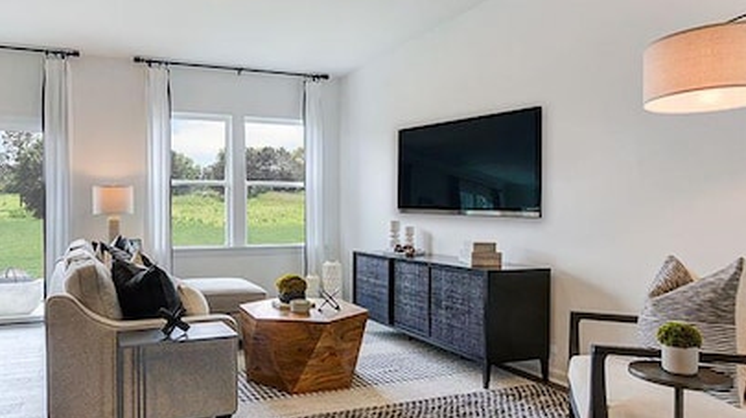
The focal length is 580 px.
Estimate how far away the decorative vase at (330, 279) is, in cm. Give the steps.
Edge pixels: (331, 260), (331, 297)
Actual span ~ 27.0 cm
Apparent span = 297 - 260 = 37 px
Distance from the camera = focal length * actual span / apparent span = 580 * 27.0 / 37 = 423.2 cm
